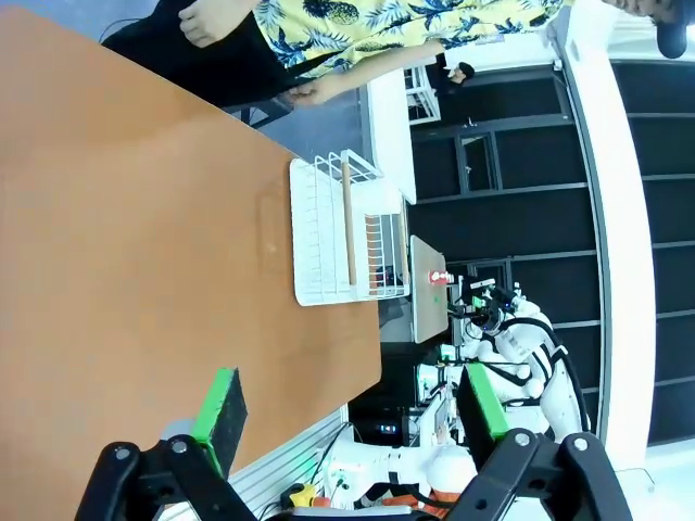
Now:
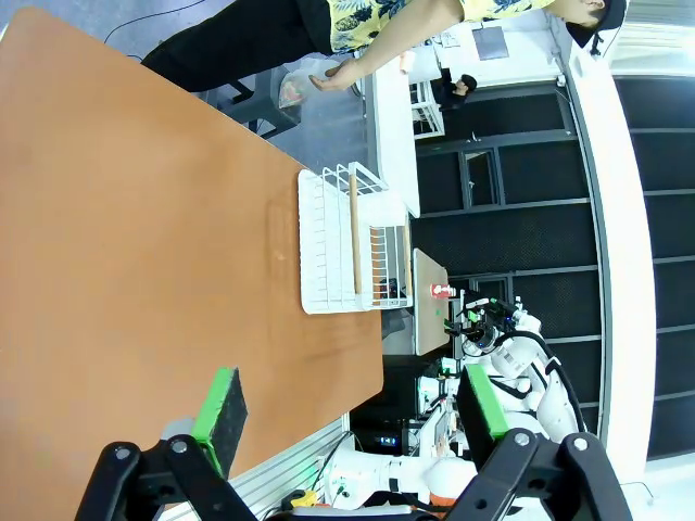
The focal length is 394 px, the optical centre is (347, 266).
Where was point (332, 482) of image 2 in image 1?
[331, 474]
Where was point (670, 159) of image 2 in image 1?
[668, 143]
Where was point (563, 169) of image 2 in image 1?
[560, 154]
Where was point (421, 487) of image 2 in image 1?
[422, 479]
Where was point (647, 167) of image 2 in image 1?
[645, 152]
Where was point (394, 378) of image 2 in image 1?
[392, 366]
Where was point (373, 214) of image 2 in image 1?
[367, 202]
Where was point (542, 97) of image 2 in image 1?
[538, 81]
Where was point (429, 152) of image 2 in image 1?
[425, 137]
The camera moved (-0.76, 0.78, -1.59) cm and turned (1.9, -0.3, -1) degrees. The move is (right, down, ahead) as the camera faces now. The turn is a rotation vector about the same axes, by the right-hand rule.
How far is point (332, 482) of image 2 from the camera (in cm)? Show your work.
Same point in image 1: (331, 474)
Lens distortion: too large to triangulate
Estimated depth ≈ 100.2 cm
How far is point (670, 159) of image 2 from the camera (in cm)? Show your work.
Same point in image 1: (668, 143)
Lens distortion: too large to triangulate
Estimated depth ≈ 371.6 cm
